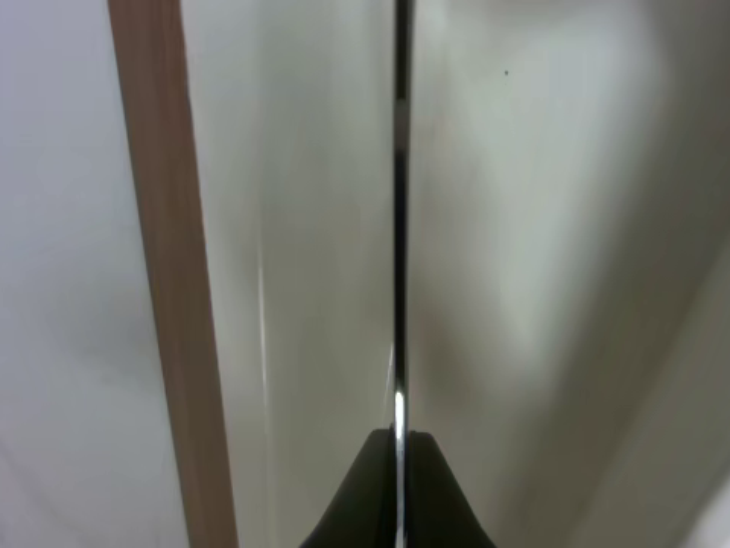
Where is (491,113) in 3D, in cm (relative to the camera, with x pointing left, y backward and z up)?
(-3.0, -11.3, 3.7)

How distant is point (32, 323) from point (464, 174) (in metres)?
0.231

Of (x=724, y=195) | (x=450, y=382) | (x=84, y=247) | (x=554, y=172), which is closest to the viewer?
(x=724, y=195)

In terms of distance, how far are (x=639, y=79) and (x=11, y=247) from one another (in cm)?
25.2

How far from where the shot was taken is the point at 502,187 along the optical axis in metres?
0.119

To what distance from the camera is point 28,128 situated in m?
0.213

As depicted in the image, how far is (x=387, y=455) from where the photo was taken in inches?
3.11

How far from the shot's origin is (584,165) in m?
0.104

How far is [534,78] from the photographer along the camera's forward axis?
10.4cm

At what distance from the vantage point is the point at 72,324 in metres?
0.264

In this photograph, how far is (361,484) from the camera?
7.0cm

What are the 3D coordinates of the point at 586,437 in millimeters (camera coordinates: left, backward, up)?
(-61, -132, -45)

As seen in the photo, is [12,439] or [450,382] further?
[12,439]

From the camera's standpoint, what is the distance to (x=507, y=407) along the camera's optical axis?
14.4 cm

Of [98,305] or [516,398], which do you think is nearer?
[516,398]

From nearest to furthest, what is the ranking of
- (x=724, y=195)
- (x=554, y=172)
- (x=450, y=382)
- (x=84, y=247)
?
(x=724, y=195) < (x=554, y=172) < (x=450, y=382) < (x=84, y=247)

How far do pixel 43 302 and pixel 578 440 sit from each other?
0.247 meters

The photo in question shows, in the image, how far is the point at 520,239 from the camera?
12.1 cm

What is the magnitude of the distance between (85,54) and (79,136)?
35mm

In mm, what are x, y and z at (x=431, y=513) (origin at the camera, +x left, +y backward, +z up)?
(-8, -61, -30)

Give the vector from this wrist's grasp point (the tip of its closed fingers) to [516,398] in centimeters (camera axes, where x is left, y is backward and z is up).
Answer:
(-3.8, -4.6, -0.2)

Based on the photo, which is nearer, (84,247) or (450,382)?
(450,382)

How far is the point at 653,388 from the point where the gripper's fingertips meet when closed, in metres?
0.066

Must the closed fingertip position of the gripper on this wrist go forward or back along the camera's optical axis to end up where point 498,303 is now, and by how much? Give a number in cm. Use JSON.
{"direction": "forward", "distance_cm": 3.7}

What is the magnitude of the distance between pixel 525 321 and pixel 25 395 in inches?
10.23

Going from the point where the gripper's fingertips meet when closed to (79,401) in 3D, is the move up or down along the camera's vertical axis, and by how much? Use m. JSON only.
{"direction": "down", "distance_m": 0.036}

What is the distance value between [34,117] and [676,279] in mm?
242
